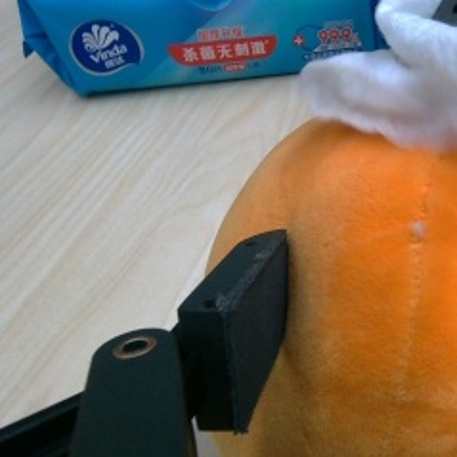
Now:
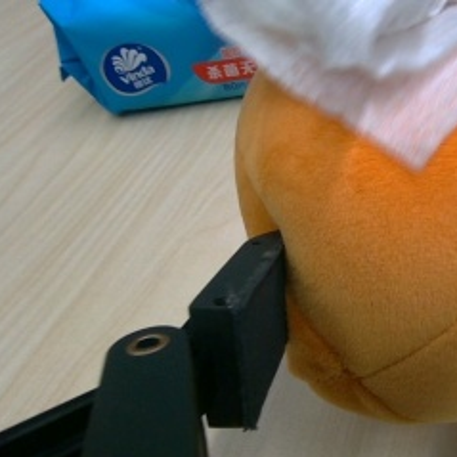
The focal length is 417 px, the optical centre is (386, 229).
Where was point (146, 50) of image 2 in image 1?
[119, 28]
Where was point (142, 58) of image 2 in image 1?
[114, 36]
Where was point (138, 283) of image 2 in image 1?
[116, 261]
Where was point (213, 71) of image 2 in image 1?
[188, 53]
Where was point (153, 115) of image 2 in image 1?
[124, 97]
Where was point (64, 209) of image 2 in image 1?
[29, 188]
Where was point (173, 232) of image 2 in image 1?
[150, 210]
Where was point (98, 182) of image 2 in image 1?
[66, 162]
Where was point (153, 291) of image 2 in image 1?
[133, 268]
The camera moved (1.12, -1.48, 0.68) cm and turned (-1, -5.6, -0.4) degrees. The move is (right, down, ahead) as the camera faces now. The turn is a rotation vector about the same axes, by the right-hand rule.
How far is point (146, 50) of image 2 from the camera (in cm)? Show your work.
Same point in image 1: (119, 28)
Lens distortion: small
Corrected for the turn = (119, 28) rotated by (1, 5.6, 0.4) degrees = (173, 29)
Disparity in x = 173 - 146 = 27 px
Pixels from centre = 173 - 386 = -213 px
Depth = (focal length * move right - pixels from centre * move ahead) / disparity = (417 * 1.12 - (-213) * 0.68) / 27 = (467.04 - (-144.84)) / 27 = 611.88 / 27 = 22.7 cm
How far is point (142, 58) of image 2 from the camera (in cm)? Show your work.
Same point in image 1: (114, 36)
Lens distortion: small
Corrected for the turn = (114, 36) rotated by (1, 5.6, 0.4) degrees = (168, 36)
Disparity in x = 168 - 142 = 26 px
Pixels from centre = 168 - 386 = -218 px
Depth = (focal length * move right - pixels from centre * move ahead) / disparity = (417 * 1.12 - (-218) * 0.68) / 26 = (467.04 - (-148.24)) / 26 = 615.28 / 26 = 23.7 cm
